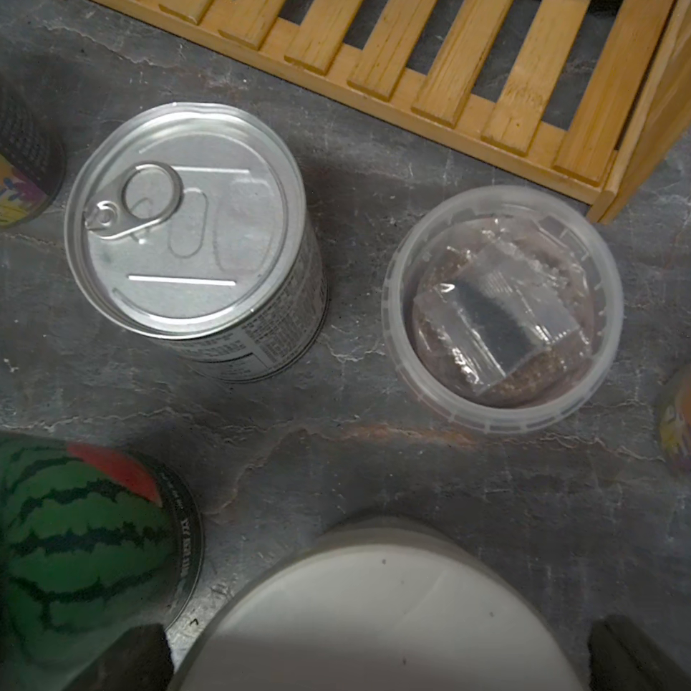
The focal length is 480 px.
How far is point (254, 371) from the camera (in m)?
0.19
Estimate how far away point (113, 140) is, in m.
0.16
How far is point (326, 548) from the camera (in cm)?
8.0
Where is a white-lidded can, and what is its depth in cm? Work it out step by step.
Location: (193, 251)
Endpoints: (149, 336), (270, 129)
Size in the image = sqrt((270 - 149)^2 + (336 - 129)^2) = 240 px
Real size: about 7.3 cm
Depth = focal length * real size / size in the image = 480 * 7.3 / 240 = 14.6 cm
